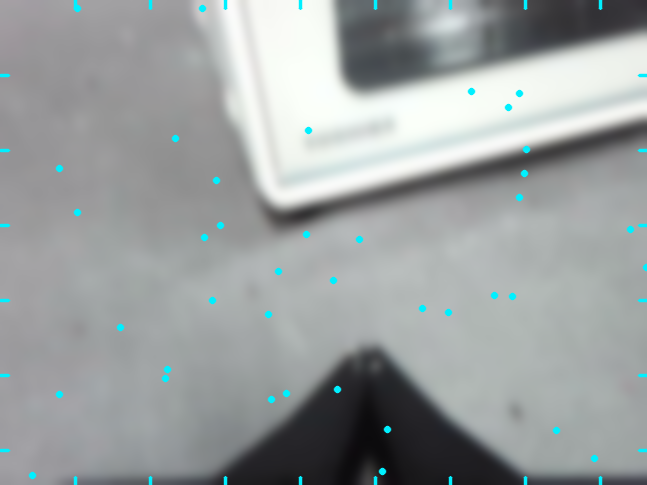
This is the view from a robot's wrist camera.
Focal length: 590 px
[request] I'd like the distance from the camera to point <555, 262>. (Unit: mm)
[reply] 258
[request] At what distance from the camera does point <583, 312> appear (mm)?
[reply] 235
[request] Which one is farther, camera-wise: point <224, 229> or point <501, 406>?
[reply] point <224, 229>
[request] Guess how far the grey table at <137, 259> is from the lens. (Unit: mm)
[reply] 293
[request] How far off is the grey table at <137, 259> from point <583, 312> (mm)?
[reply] 205
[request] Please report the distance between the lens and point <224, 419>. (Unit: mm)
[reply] 220
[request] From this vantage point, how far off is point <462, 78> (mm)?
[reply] 255
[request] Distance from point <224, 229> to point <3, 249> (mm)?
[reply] 112
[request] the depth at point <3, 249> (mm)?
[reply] 312
